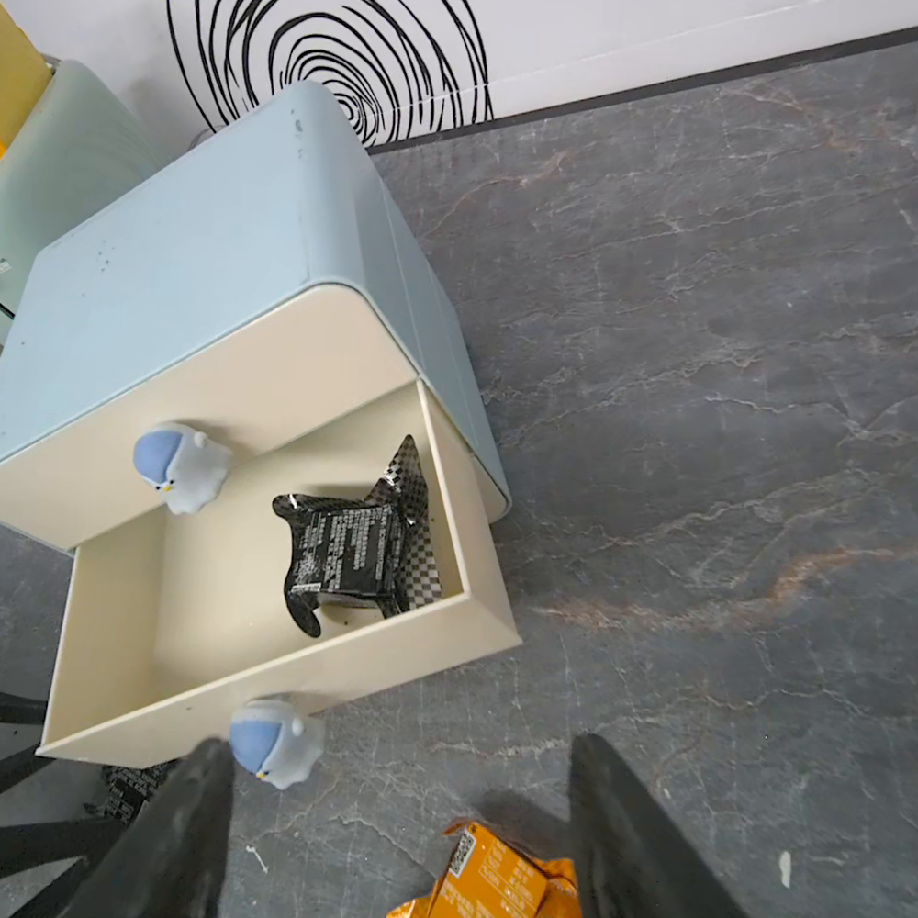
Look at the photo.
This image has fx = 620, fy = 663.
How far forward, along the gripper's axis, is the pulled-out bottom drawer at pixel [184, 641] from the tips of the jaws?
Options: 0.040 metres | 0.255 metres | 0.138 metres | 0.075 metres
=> 0.138 metres
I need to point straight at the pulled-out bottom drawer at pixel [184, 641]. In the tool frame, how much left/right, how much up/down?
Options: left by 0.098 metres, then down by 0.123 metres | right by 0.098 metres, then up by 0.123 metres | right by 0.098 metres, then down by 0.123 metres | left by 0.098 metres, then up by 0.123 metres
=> left by 0.098 metres, then down by 0.123 metres
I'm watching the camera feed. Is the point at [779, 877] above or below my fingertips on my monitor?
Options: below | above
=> below
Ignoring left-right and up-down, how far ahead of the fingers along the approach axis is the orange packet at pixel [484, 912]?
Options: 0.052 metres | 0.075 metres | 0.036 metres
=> 0.052 metres
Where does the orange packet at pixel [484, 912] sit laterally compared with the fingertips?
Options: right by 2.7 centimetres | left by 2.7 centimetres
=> right by 2.7 centimetres
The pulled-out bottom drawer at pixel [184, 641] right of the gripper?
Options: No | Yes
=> No
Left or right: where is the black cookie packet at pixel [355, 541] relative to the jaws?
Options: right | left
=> left
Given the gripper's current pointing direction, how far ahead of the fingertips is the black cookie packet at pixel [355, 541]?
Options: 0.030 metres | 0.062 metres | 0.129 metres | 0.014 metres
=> 0.129 metres
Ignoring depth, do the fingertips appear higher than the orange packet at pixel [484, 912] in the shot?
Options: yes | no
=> yes
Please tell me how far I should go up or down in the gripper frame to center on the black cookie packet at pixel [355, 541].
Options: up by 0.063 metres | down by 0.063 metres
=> down by 0.063 metres
